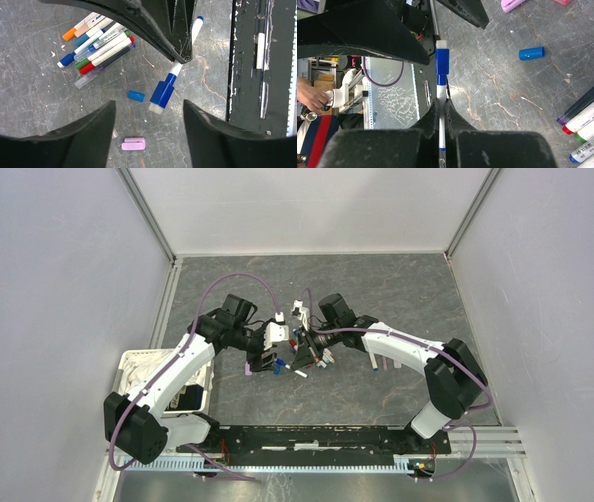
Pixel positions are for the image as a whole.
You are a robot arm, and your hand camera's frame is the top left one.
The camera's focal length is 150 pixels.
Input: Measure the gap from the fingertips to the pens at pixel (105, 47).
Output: 0.184 meters
